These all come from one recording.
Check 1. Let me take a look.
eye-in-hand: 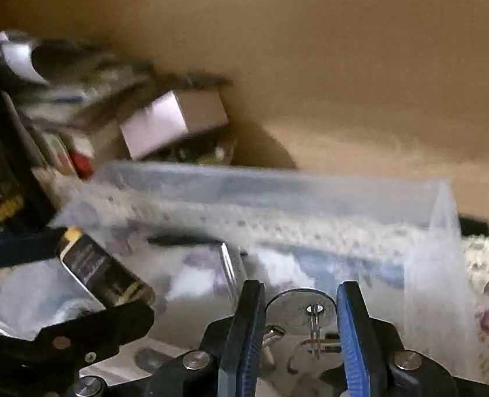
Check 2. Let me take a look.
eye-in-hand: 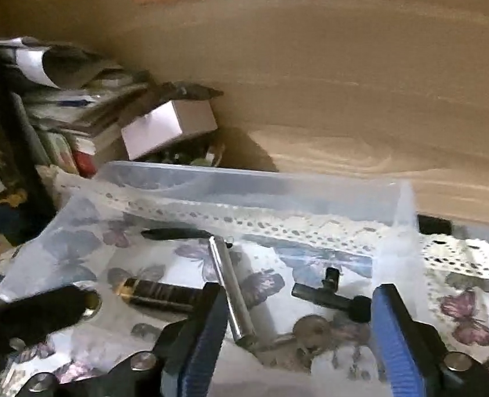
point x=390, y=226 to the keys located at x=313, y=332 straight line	4.3 in
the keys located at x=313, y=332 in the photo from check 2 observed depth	9.0 in
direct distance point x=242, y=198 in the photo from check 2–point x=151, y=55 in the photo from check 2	7.8 in
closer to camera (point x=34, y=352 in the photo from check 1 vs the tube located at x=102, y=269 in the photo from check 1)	point x=34, y=352 in the photo from check 1
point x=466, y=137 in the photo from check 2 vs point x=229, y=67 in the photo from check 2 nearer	point x=466, y=137 in the photo from check 2
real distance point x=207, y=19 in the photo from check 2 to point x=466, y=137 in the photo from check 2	10.6 in
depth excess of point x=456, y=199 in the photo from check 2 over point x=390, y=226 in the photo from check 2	1.6 in
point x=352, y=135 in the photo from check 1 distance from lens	11.9 in
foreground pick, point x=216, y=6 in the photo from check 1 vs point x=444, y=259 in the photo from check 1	point x=444, y=259 in the photo from check 1
